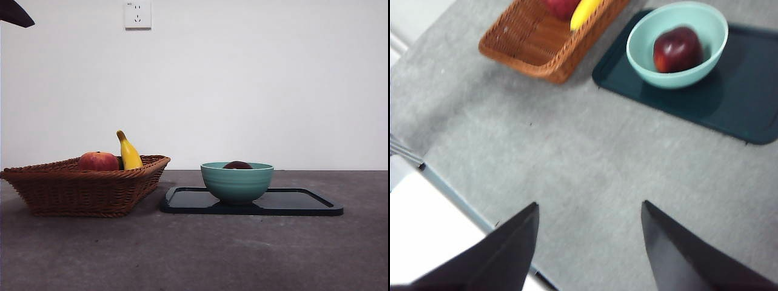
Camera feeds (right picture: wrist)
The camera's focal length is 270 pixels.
[request] To get the tool pointing straight at the glossy dark maroon plum at <678, 49>, which way do I go and by how much, in cm? Leave out the unit. Use signs: + is right and down.
[reply] [10.9, -5.9]
[request] Along the gripper's forward direction, how far do the fingertips have left to the glossy dark maroon plum at <678, 49>, in cm? Leave out the unit.
[reply] 25.2
